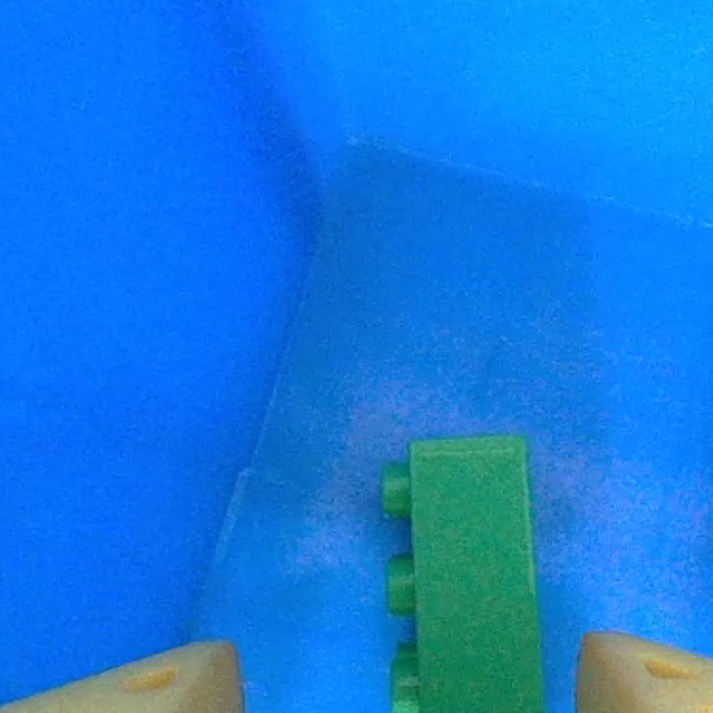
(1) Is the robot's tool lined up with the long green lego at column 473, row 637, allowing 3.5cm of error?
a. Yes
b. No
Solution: a
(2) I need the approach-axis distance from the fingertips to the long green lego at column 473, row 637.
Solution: 1.8cm
